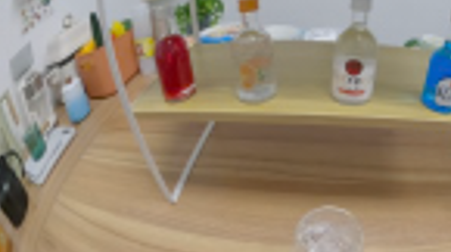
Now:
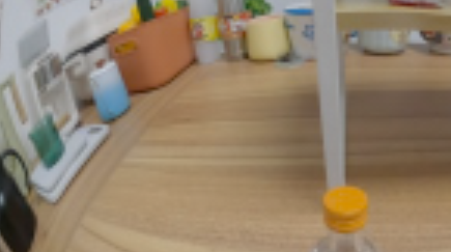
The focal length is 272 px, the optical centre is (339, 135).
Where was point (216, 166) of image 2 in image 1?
[127, 166]
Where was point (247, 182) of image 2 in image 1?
[138, 178]
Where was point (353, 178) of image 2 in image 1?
[190, 183]
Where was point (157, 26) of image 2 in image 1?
[108, 49]
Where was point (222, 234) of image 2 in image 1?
[120, 208]
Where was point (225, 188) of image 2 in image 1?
[128, 181]
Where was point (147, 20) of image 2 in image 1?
[100, 45]
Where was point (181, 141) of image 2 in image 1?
[114, 146]
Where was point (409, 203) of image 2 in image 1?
[211, 204]
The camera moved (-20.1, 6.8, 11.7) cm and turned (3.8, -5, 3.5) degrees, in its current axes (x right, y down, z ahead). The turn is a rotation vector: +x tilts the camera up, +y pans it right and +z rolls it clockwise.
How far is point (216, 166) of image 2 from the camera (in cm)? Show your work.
Match in image 1: (127, 166)
Lens distortion: too large to triangulate
Depth by eye ≈ 27.8 cm
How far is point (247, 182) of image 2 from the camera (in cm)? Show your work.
Match in image 1: (138, 178)
Lens distortion: too large to triangulate
Depth by eye ≈ 25.7 cm
